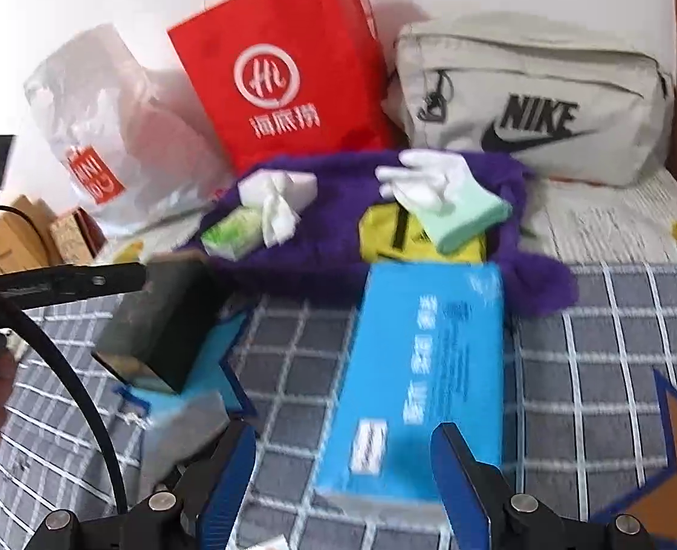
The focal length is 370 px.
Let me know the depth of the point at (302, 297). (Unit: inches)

12.7 in.

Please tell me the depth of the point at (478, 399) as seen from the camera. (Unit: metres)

0.162 m.

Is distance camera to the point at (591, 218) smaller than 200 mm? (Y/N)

N.

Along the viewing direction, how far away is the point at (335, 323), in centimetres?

29.9 cm.

